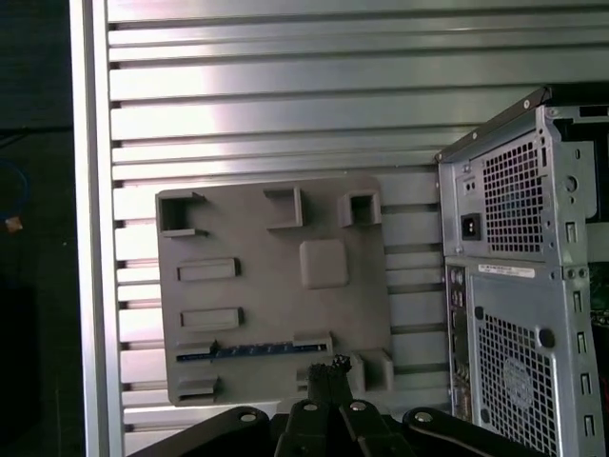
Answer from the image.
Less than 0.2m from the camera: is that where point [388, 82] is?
nope
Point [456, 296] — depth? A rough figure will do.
0.34m
